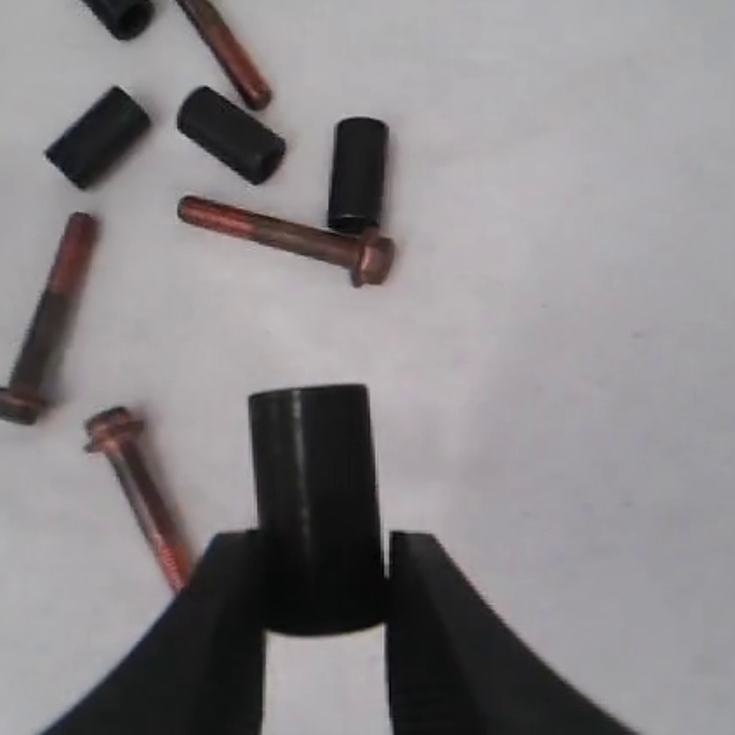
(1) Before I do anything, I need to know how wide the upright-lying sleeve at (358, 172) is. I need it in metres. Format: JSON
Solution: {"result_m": 0.017}
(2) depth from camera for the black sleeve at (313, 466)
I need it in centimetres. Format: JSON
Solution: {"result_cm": 11.6}
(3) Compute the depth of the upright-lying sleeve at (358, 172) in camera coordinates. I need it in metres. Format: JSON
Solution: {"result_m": 0.275}
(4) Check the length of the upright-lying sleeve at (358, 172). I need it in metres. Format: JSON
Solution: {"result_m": 0.037}
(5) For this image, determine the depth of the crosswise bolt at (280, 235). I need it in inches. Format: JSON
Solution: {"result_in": 11.1}
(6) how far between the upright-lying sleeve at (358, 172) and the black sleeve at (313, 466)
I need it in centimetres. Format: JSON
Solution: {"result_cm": 17.7}
